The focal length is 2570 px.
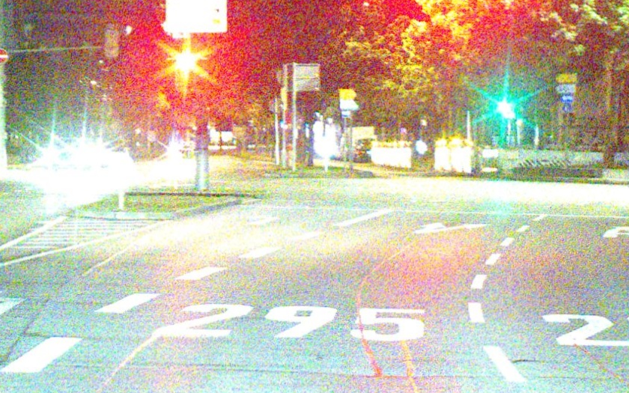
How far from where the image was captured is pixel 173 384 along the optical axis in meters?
16.2

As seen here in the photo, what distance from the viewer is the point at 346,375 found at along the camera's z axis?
17387 millimetres

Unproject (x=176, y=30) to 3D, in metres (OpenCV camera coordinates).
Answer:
(-3.41, -4.08, 63.44)

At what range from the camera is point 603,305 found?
84.9 ft

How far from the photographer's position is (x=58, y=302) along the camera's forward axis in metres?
23.5

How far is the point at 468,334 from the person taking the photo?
21.0m

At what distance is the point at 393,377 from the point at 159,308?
6.54 metres

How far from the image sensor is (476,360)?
61.0 ft

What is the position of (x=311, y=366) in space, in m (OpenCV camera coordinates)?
(-0.02, 1.18, 17.87)

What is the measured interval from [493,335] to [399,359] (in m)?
2.60

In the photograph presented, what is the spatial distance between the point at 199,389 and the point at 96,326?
5072 mm

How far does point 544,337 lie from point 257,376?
15.9ft

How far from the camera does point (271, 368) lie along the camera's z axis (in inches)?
693

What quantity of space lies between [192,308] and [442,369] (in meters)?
5.99

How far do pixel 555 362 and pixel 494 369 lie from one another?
94 cm

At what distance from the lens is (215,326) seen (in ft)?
69.6

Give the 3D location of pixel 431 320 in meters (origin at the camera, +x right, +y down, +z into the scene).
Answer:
(1.04, 1.08, 22.82)

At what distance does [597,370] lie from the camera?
1812 centimetres
